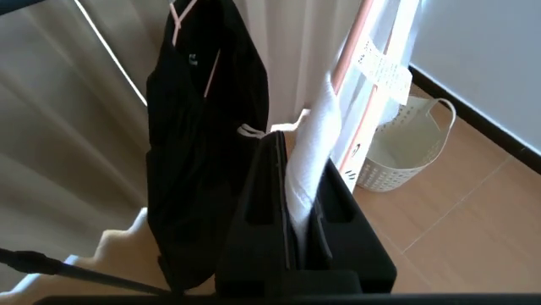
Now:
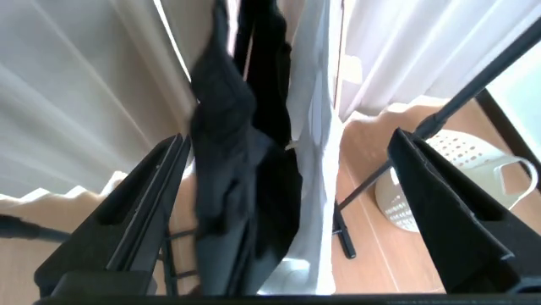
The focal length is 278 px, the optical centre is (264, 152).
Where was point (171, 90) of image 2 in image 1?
[139, 130]
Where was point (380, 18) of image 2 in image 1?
[291, 21]
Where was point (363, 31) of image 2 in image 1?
[282, 35]
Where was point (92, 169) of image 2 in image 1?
[82, 232]
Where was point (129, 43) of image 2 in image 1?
[94, 96]
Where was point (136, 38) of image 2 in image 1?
[99, 90]
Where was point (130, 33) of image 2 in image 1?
[93, 86]
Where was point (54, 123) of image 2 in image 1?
[39, 190]
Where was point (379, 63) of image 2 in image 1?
[306, 58]
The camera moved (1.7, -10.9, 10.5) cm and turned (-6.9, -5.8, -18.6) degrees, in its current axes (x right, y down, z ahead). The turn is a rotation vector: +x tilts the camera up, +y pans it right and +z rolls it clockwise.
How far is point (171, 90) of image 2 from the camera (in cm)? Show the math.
Same point in image 1: (139, 130)
Lens distortion: small
With the camera's turn undone = (139, 130) rotated by (6.9, 5.8, 18.6) degrees = (187, 64)
Disparity in y = 64 - 90 = -26 px
Pixels from centre = 64 - 152 = -88 px
Depth = (focal length · move down - pixels from centre · move ahead) / disparity = (278 · (-10.9) - (-88) · 10.5) / (-26) = (-3030.2 - (-924)) / (-26) = -2106.2 / (-26) = 81.0 cm
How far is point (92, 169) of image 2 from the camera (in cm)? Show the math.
Same point in image 1: (82, 232)
Lens distortion: small
With the camera's turn undone = (82, 232) rotated by (6.9, 5.8, 18.6) degrees = (112, 141)
Disparity in y = 141 - 169 = -28 px
Pixels from centre = 141 - 152 = -11 px
Depth = (focal length · move down - pixels from centre · move ahead) / disparity = (278 · (-10.9) - (-11) · 10.5) / (-28) = (-3030.2 - (-115.5)) / (-28) = -2914.7 / (-28) = 104.1 cm
